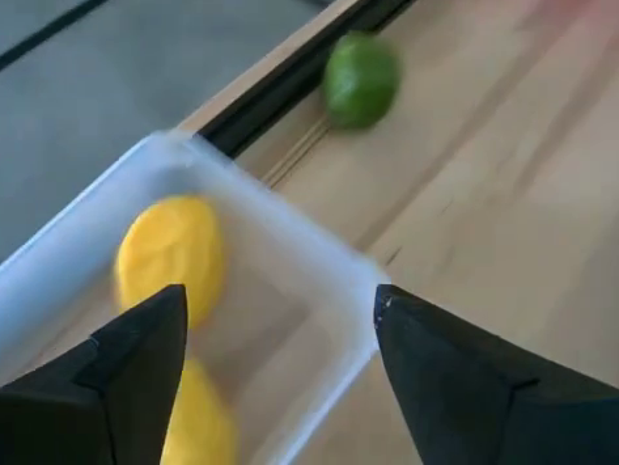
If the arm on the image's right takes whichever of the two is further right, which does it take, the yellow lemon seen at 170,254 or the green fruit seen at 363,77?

the green fruit

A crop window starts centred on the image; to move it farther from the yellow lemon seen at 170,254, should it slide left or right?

right

